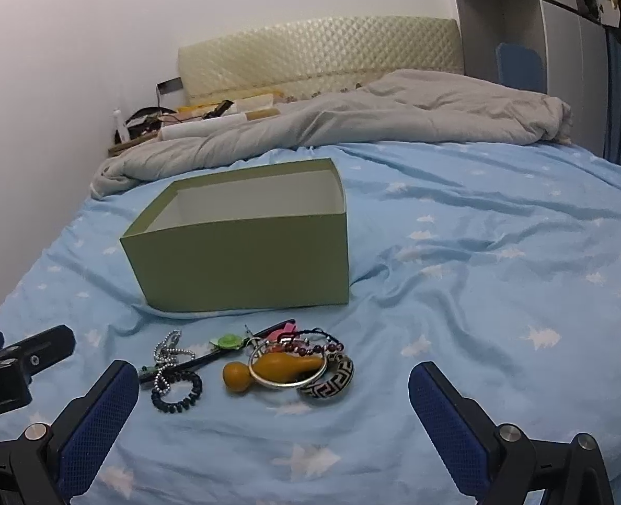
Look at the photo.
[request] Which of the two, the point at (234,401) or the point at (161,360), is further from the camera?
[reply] point at (161,360)
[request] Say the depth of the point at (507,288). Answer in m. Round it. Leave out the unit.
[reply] 0.32
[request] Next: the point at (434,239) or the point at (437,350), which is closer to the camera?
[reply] point at (437,350)
